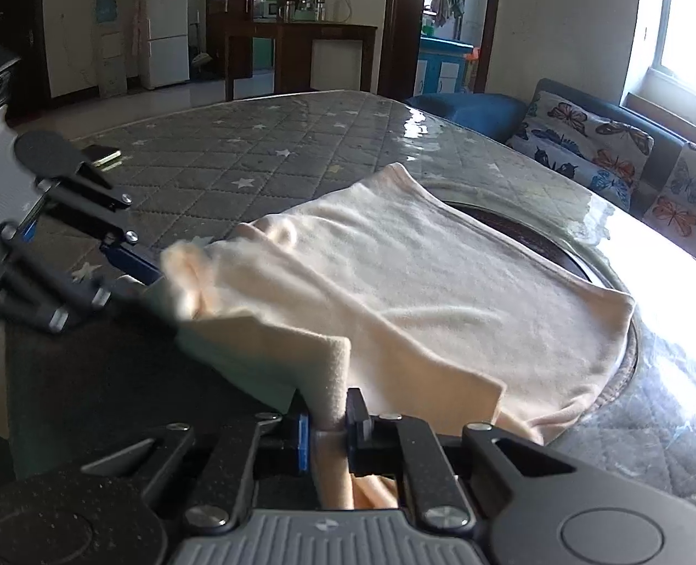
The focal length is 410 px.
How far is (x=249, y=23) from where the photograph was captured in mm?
2524

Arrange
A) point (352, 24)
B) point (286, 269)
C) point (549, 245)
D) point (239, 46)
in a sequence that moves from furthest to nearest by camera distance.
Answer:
point (239, 46), point (352, 24), point (549, 245), point (286, 269)

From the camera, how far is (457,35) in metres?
3.588

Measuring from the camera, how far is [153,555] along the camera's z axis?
42 millimetres

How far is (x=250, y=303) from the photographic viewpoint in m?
0.250

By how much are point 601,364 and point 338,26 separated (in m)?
2.914

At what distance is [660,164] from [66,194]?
1.955 metres

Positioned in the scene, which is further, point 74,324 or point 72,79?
point 72,79

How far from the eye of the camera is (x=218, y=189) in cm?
40.4

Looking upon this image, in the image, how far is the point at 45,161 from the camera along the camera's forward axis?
18.8cm

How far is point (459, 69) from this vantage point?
10.903ft

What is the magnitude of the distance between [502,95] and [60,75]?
186.81 inches

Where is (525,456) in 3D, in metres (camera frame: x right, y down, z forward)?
(0.039, 0.037, 0.076)

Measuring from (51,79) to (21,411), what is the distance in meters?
5.275

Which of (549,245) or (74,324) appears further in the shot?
(549,245)

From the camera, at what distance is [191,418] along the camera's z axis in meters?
0.196

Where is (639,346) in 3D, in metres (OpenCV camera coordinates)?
(0.244, 0.050, 0.272)

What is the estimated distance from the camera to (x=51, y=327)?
156 millimetres

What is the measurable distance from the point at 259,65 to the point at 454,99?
11.128ft

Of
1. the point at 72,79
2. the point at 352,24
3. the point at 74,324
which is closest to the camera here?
the point at 74,324

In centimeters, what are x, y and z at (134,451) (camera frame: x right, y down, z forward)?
(-4.6, 3.7, 7.4)

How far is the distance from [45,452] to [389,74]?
9.906 ft

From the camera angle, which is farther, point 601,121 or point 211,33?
point 211,33
